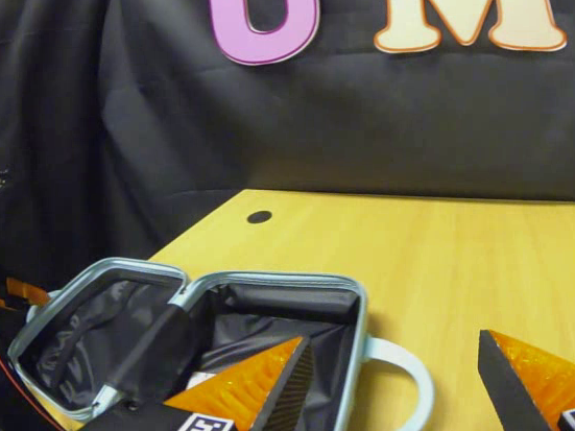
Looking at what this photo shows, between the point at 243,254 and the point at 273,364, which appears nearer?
the point at 273,364

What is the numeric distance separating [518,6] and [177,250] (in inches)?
33.08

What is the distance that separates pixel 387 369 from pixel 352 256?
245 millimetres

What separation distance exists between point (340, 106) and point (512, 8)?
39.9 centimetres

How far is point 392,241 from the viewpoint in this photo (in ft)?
1.784

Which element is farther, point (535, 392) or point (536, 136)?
point (536, 136)

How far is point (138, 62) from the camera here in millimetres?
725

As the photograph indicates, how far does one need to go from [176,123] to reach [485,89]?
70.4 centimetres

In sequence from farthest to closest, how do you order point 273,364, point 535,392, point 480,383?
point 480,383 → point 273,364 → point 535,392

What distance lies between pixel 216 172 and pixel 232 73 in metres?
0.283

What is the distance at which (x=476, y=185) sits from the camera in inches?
23.11

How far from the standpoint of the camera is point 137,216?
93.8cm

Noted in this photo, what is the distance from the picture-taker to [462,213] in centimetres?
56.9

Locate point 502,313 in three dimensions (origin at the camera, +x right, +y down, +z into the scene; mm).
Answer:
(260, 149, 339)

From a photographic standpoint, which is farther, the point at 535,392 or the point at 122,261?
the point at 122,261

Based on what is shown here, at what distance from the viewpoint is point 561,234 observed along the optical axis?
434 millimetres

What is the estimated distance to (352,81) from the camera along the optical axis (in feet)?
1.887

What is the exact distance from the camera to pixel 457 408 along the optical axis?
246 millimetres

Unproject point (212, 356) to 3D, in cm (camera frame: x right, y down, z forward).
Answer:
(-10.8, 19.8, 38.5)

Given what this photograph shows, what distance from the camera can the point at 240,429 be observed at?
0.269 feet

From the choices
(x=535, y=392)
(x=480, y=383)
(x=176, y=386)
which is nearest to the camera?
(x=535, y=392)

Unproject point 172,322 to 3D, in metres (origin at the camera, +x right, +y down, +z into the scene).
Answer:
(-0.148, 0.144, 0.372)

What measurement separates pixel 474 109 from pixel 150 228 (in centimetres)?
92.4
